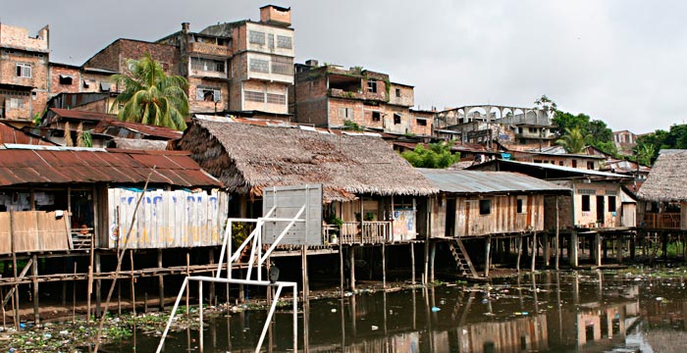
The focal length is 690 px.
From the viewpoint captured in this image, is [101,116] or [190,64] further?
[190,64]

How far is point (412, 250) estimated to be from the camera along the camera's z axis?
25.0 metres

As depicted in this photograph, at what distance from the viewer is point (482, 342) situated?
16.7m

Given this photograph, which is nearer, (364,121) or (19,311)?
(19,311)

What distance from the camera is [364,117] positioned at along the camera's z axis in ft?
174

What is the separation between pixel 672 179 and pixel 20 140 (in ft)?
90.9

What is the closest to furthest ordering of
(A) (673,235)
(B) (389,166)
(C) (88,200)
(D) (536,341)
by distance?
(D) (536,341)
(C) (88,200)
(B) (389,166)
(A) (673,235)

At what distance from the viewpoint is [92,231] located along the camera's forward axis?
19.1m

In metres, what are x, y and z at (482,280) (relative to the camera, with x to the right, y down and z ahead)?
(5.23, 3.94, 26.11)

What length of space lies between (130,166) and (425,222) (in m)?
11.3

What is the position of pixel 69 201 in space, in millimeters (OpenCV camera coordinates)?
(-7392, 674, 18688)

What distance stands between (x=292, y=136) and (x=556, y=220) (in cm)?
1274

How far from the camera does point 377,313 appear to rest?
20281mm

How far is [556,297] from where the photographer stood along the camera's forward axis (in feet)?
75.7

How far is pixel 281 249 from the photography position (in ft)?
71.3

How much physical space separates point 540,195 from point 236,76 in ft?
87.2

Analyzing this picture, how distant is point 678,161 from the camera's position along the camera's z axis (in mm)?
32781

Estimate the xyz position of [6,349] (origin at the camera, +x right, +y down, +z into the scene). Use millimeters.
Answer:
(-7129, 3663, 14664)

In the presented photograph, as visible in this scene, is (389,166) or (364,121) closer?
(389,166)

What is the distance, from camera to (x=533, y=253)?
29141mm

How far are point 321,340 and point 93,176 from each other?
769 cm

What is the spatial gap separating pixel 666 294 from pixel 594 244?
872 cm

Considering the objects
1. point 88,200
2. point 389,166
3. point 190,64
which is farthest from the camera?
point 190,64
